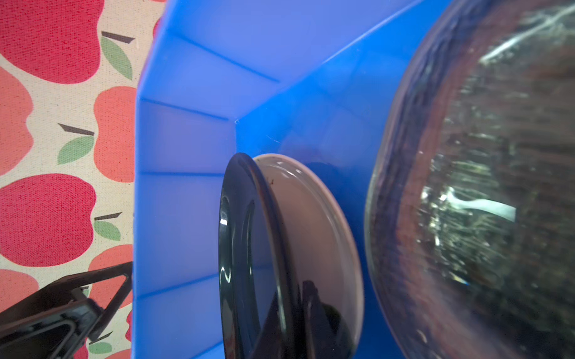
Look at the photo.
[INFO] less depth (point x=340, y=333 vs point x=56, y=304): point x=340, y=333
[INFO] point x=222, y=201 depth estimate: 0.178 m
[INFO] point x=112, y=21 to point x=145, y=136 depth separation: 0.187 m
